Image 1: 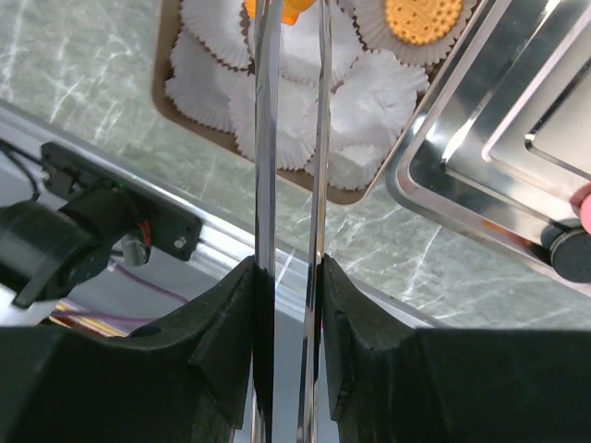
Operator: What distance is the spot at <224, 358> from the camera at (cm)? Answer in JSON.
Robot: {"result_cm": 8.5}
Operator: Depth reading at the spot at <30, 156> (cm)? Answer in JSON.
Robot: {"result_cm": 42.5}
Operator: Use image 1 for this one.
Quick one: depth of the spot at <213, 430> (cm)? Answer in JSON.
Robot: {"result_cm": 8.0}
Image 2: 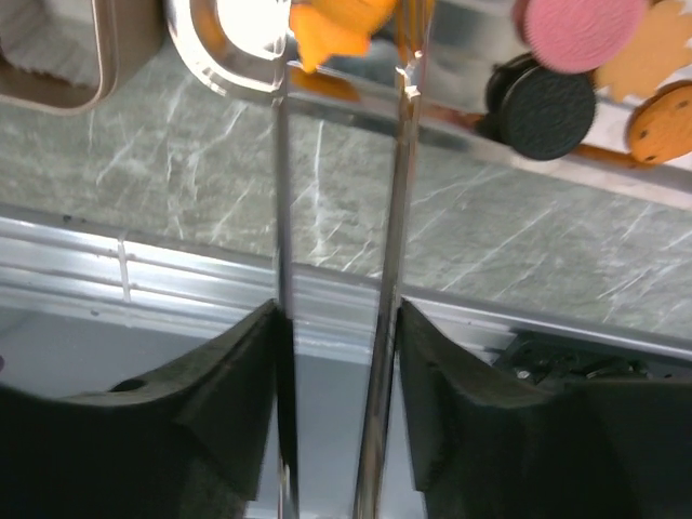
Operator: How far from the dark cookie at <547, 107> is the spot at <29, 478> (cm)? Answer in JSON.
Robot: {"result_cm": 22.2}
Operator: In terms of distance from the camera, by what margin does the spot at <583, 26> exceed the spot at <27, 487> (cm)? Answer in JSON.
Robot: {"result_cm": 13.7}
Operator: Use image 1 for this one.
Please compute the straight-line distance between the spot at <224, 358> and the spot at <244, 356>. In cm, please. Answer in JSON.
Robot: {"result_cm": 2.7}
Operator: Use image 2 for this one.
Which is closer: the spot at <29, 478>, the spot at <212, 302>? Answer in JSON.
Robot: {"result": "spot at <29, 478>"}
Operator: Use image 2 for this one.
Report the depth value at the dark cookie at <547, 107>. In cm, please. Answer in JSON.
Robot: {"result_cm": 20.1}
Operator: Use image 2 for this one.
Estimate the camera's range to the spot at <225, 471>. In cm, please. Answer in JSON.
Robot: {"result_cm": 8.7}
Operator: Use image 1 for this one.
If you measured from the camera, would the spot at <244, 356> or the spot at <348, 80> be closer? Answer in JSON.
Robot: {"result": "spot at <244, 356>"}
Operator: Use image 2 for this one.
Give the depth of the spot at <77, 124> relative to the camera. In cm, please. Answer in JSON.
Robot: {"result_cm": 22.4}
